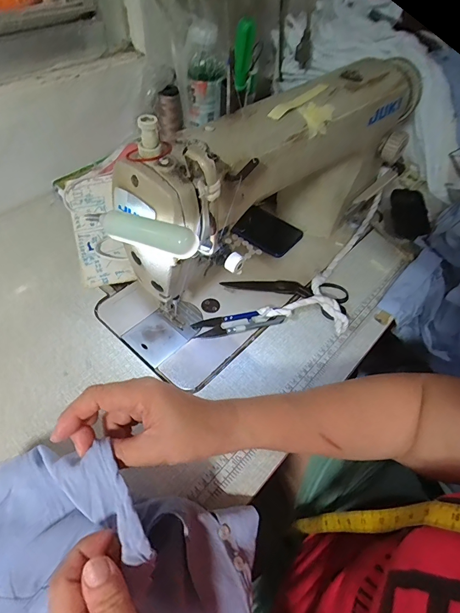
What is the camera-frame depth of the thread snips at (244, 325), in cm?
46.9
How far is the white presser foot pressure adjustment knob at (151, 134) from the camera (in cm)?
28.8
